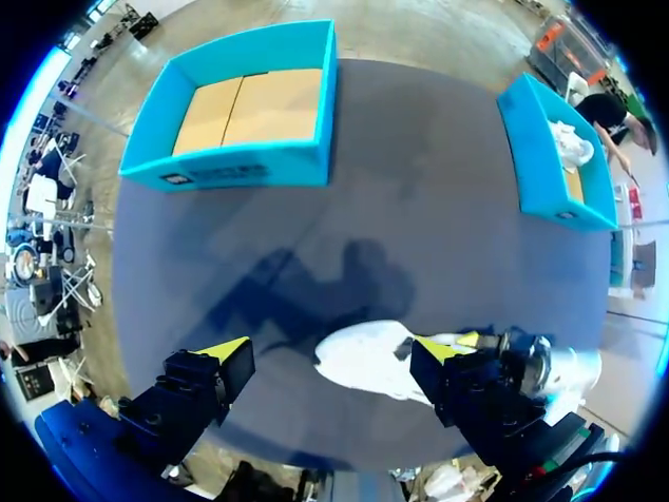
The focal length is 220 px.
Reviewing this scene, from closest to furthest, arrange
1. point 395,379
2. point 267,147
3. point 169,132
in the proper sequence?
point 267,147 → point 395,379 → point 169,132

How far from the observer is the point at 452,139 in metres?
0.354

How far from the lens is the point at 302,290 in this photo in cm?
35.7

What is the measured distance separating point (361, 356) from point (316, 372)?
0.396 ft

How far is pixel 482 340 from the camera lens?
0.292m

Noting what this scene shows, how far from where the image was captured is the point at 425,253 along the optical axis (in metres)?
0.351

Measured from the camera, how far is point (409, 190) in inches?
13.98

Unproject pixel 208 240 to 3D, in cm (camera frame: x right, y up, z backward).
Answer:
(-23.3, 2.0, -36.6)

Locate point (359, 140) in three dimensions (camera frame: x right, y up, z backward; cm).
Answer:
(4.4, 19.5, -36.0)

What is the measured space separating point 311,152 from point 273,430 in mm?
517

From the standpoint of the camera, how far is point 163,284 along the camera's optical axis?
14.51 inches

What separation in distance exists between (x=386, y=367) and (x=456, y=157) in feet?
1.256

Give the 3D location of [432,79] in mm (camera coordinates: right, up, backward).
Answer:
(222, 392, -360)

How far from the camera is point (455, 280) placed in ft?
1.141

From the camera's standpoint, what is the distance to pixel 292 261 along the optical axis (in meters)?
0.359

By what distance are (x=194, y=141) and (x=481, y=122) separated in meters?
0.627

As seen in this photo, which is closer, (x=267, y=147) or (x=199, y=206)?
(x=267, y=147)

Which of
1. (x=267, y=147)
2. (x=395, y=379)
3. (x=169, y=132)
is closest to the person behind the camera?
(x=267, y=147)

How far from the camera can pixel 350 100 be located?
36.2 cm

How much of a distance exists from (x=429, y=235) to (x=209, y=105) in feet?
1.781

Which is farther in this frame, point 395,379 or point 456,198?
point 456,198

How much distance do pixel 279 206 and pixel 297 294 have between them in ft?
0.494

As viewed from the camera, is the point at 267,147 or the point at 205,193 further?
the point at 205,193
